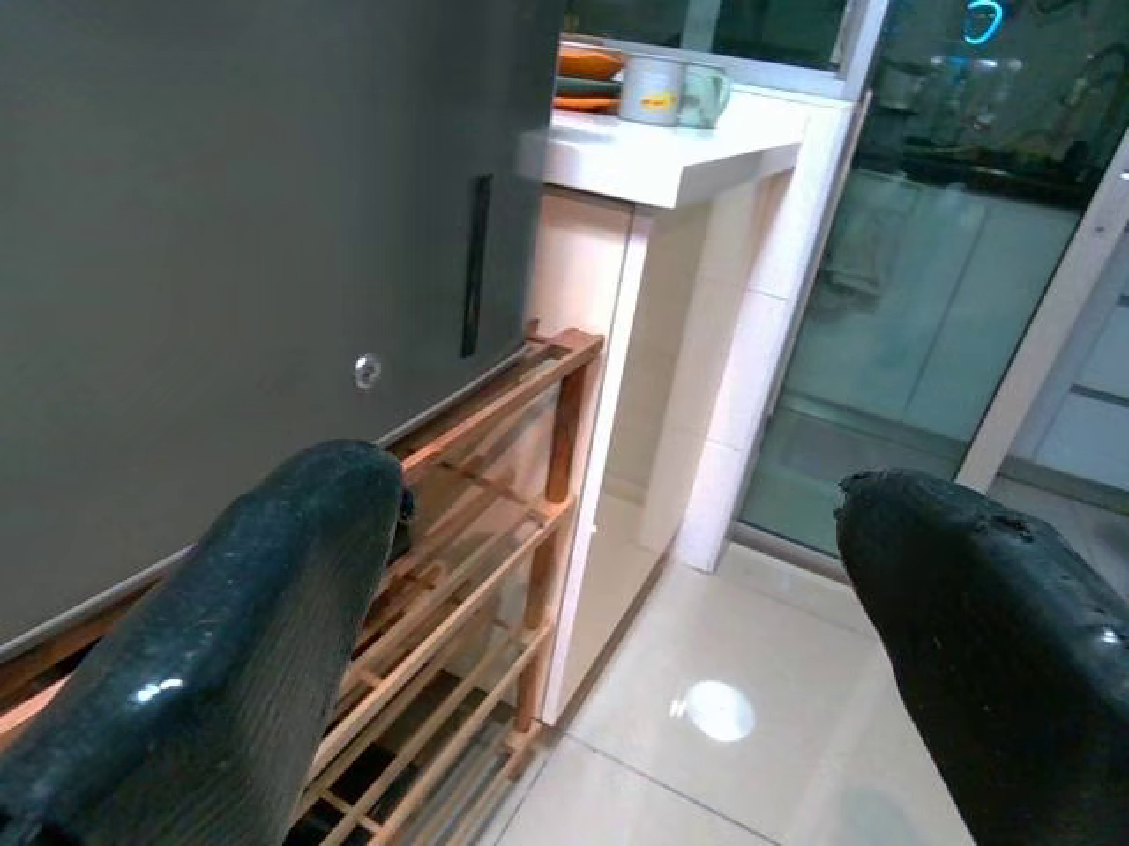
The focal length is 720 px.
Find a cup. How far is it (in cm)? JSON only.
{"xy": [648, 97], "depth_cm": 90.6}
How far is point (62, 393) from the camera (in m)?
0.242
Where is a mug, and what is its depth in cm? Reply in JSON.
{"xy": [708, 89], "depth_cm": 94.1}
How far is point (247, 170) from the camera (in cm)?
28.0
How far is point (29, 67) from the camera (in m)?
0.207
